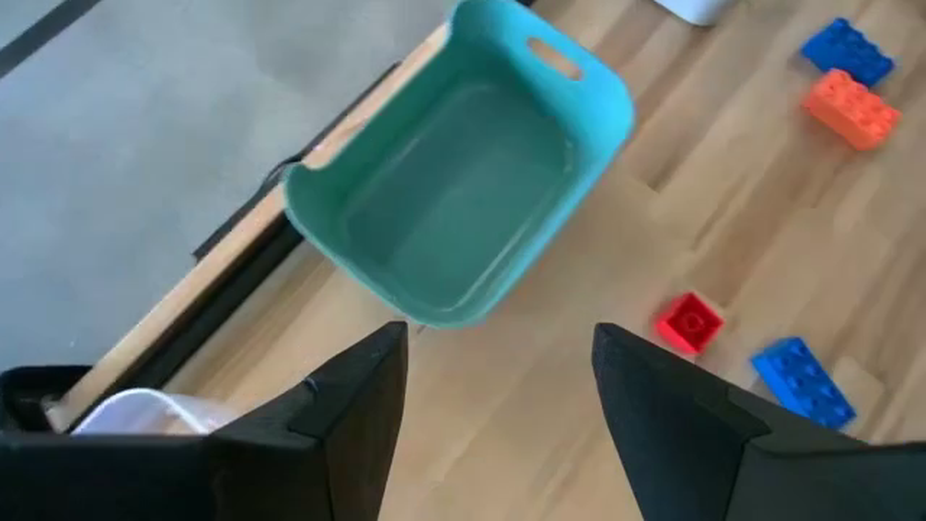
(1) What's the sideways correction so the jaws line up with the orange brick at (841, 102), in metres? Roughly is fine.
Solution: 0.29 m to the right.
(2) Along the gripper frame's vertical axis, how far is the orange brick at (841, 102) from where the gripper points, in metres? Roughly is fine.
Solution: 0.05 m up.
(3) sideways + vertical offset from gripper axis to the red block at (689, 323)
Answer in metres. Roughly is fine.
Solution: 0.14 m to the right and 0.09 m down.
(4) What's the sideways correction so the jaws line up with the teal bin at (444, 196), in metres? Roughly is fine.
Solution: 0.03 m to the left.
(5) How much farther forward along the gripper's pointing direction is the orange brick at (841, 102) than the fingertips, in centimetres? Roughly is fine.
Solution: Around 30 cm.
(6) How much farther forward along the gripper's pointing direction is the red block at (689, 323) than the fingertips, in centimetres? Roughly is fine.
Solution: Around 20 cm.
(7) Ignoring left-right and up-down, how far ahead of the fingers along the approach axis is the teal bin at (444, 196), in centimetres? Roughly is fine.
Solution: Around 25 cm.
